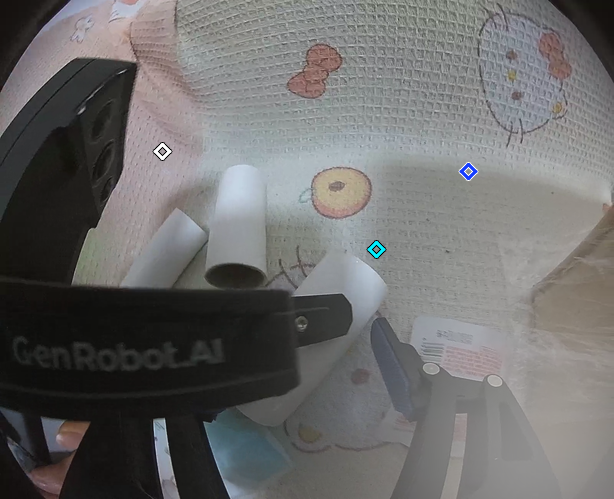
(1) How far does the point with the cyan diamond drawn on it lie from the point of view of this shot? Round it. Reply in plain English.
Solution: 5 in, roughly.
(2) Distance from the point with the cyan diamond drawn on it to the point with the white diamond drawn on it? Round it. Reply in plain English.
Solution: Just about 10 in.
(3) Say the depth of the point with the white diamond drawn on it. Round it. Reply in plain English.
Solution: The point with the white diamond drawn on it sits about 8 in away.
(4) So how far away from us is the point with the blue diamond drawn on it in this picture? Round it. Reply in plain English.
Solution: Roughly 5 in from the viewpoint.
